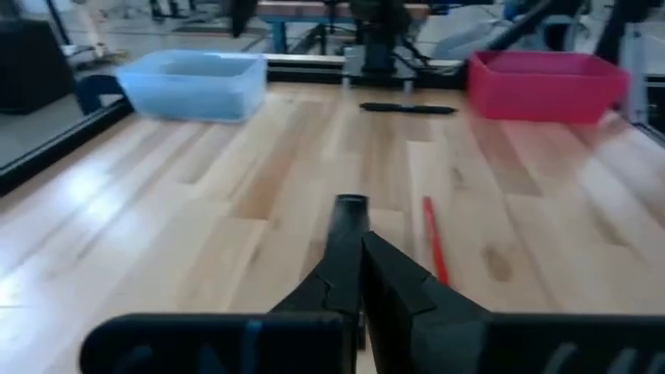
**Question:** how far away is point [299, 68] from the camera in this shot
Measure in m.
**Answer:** Depth: 0.658 m.

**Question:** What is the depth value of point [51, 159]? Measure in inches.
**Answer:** Looks like 15.4 in.

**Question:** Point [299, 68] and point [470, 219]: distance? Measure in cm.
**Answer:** My estimate is 47.8 cm.

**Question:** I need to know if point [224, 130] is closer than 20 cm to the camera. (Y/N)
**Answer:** N

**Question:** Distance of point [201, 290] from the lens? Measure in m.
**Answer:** I'd say 0.249 m.

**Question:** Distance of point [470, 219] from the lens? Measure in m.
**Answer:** Estimated at 0.312 m.

